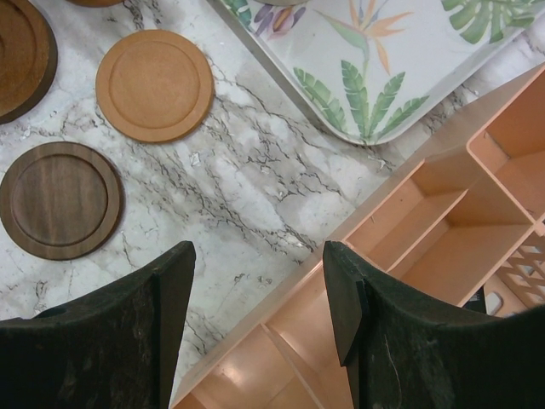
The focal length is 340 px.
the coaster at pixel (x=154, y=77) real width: 8.9 cm
